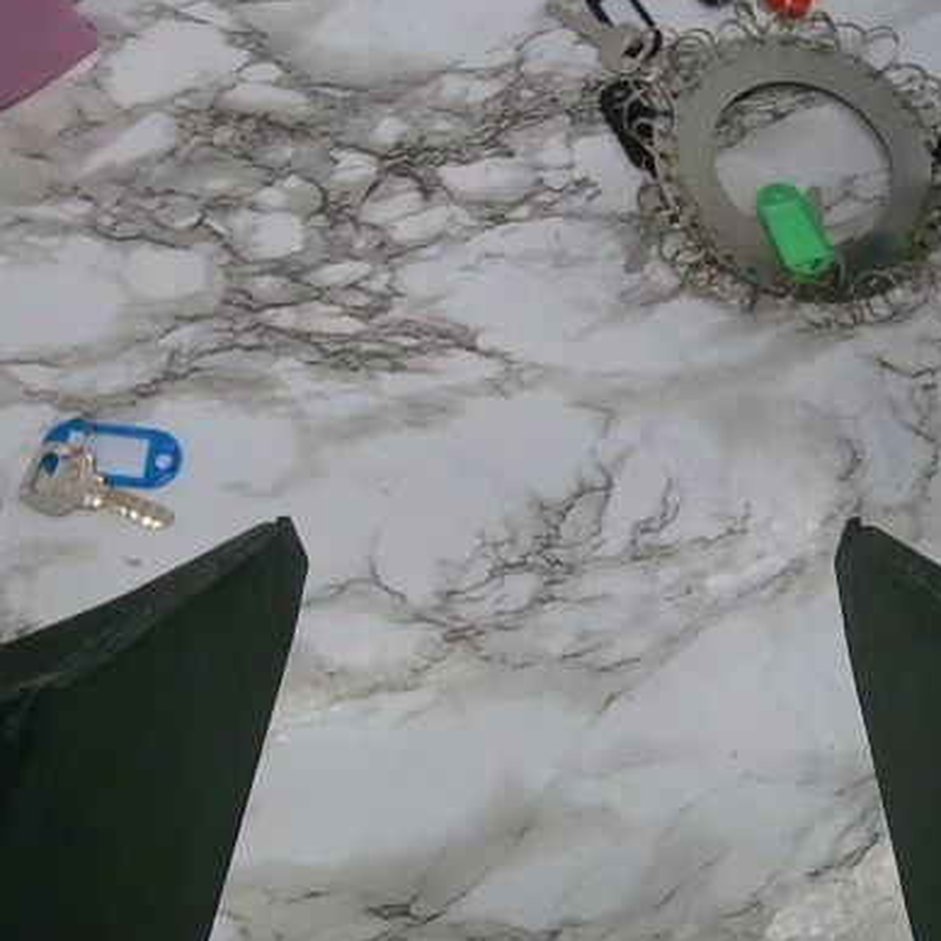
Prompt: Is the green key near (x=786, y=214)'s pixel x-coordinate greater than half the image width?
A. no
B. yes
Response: B

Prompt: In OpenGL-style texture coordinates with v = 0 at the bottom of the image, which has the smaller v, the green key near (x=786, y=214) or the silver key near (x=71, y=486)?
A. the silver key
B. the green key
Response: A

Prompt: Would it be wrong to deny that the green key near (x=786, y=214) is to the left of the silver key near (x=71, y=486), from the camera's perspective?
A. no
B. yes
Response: A

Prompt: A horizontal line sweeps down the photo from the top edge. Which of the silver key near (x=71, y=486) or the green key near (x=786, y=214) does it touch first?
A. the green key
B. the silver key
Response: A

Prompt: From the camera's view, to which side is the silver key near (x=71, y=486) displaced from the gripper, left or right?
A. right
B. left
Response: B

